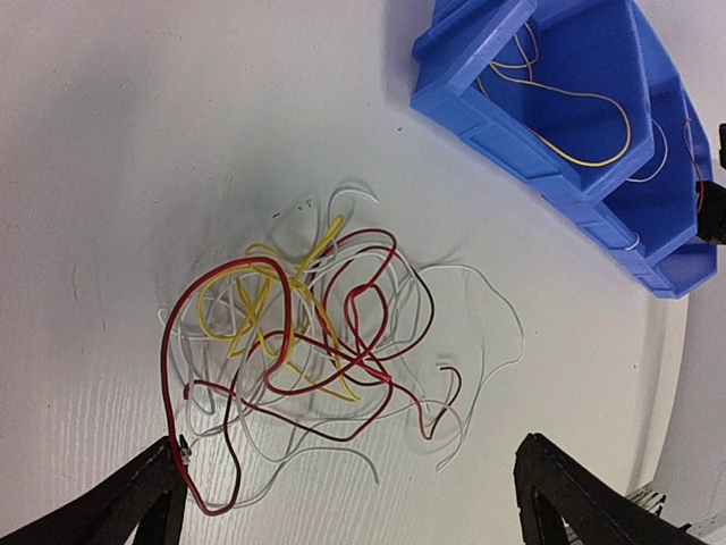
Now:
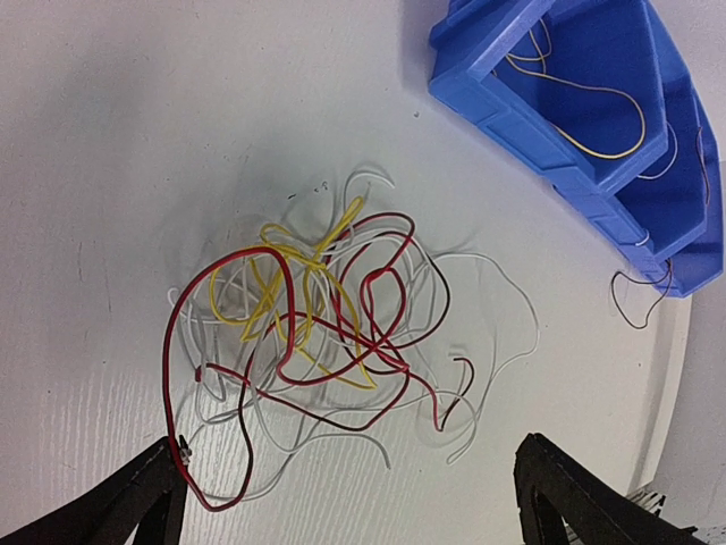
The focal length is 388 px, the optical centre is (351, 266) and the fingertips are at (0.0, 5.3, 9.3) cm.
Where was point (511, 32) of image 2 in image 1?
[488, 46]
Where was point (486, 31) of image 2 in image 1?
[466, 44]
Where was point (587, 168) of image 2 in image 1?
[572, 176]
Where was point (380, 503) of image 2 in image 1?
[371, 509]
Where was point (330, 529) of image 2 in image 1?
[323, 535]
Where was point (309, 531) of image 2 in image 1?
[302, 537]
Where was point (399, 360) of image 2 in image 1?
[383, 372]
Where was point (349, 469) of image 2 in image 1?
[340, 477]
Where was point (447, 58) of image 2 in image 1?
[430, 71]
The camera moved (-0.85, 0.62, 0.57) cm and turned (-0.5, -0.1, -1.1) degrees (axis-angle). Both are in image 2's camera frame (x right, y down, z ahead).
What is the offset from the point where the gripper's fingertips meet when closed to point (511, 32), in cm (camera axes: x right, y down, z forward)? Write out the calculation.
Match in image 1: (488, 46)
Lens distortion: too large to triangulate
Estimated depth ≈ 16.2 cm
Right of the camera ≈ 8.2 cm
Down from the camera ≈ -12.0 cm
From the fingertips = (right, down, depth) − fingertips = (8.2, -12.0, 16.2) − (0.0, 5.3, 9.3) = (8.2, -17.3, 6.9) cm
Between the fingers? no
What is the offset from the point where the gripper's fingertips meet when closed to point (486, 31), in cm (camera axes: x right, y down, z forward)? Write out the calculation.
Match in image 1: (466, 44)
Lens distortion: too large to triangulate
Estimated depth ≈ 17.5 cm
Right of the camera ≈ 7.3 cm
Down from the camera ≈ -12.8 cm
From the fingertips = (right, down, depth) − fingertips = (7.3, -12.8, 17.5) − (0.0, 5.3, 9.3) = (7.3, -18.1, 8.2) cm
Between the fingers? no
